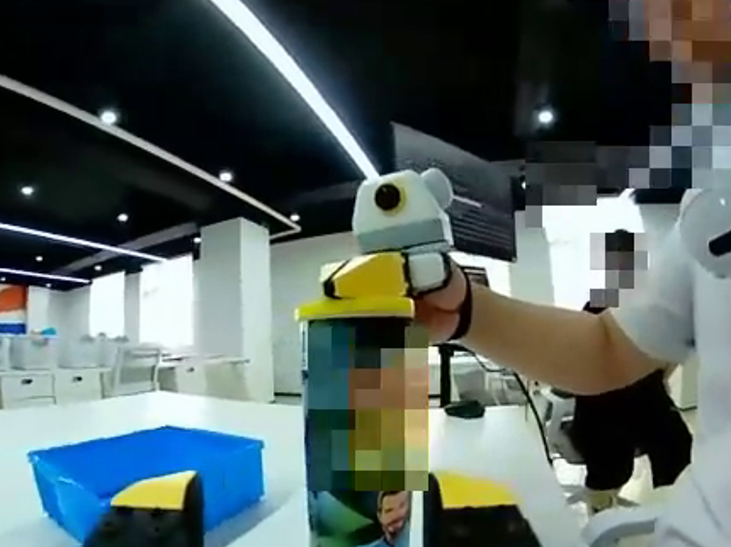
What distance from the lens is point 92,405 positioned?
749mm

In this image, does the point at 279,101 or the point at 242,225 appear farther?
the point at 242,225

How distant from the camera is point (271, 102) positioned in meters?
2.797

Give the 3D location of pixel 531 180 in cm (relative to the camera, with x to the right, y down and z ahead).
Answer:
(208.0, -116.9, 401.9)

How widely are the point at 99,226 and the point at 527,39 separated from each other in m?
5.759

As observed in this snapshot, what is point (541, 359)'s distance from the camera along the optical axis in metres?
0.349

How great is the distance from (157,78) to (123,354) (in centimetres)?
218.3

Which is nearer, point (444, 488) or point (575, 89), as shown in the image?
point (444, 488)

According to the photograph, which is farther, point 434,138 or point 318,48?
point 318,48

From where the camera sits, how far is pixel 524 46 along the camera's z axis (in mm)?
2146

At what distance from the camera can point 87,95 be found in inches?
79.37

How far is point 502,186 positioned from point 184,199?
411.6 cm

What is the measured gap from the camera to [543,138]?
338.0cm

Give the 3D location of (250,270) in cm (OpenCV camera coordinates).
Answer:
(-150.9, -4.6, 456.6)

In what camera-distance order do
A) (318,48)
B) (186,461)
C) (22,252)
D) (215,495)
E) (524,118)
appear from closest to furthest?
1. (215,495)
2. (186,461)
3. (318,48)
4. (524,118)
5. (22,252)

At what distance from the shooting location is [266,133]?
3225 millimetres

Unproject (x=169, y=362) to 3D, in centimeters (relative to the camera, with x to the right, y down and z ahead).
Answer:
(-168.1, 75.5, 268.3)

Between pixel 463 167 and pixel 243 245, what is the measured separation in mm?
3886

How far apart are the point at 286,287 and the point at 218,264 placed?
1.237 m

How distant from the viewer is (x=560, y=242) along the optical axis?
4.275 m

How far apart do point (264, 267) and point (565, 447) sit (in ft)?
14.502

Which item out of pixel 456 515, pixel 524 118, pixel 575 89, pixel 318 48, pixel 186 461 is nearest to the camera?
pixel 456 515

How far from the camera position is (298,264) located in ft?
18.010
